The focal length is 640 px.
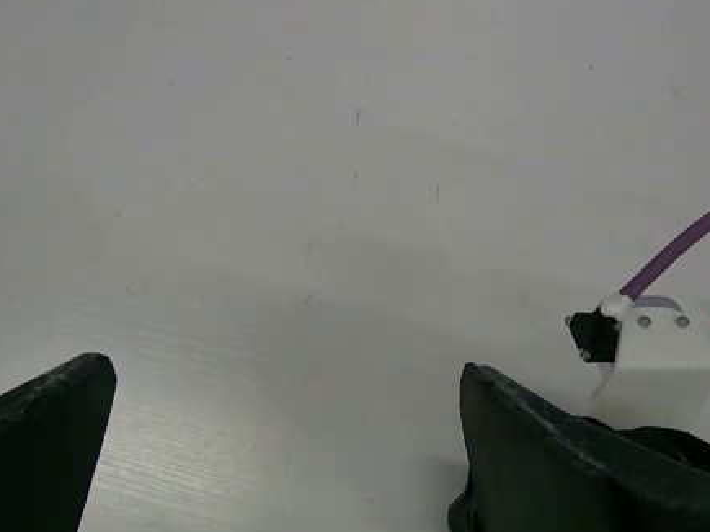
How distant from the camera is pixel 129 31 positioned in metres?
0.483

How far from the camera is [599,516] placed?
0.079 meters

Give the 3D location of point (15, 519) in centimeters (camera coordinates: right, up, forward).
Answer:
(-5.5, -4.1, 9.8)

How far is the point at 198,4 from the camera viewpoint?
20.00 inches

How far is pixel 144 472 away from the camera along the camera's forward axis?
14.33 inches

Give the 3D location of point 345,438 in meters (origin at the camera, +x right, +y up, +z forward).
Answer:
(-0.006, -0.109, 0.401)

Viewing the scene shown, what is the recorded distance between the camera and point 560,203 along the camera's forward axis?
1.688ft

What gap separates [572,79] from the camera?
1.870 feet

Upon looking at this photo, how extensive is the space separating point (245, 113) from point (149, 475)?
26.6 centimetres

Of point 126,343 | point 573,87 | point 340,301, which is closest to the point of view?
point 126,343

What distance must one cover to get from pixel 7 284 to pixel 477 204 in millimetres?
333

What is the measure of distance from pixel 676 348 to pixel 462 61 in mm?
340

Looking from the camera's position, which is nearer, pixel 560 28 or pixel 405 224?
pixel 405 224

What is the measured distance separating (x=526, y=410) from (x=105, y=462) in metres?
0.319

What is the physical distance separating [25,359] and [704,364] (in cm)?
36.1

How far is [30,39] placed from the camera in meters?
0.460

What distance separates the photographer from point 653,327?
0.289 metres

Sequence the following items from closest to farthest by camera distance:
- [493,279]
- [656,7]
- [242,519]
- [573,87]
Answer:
[242,519], [493,279], [573,87], [656,7]

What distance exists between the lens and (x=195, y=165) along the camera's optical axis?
0.451m

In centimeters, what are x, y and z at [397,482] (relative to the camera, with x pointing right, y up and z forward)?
(2.6, -13.6, 39.8)

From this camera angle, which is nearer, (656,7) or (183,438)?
(183,438)

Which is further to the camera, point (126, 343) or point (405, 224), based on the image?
point (405, 224)

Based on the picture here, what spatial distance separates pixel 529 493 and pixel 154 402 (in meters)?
0.320
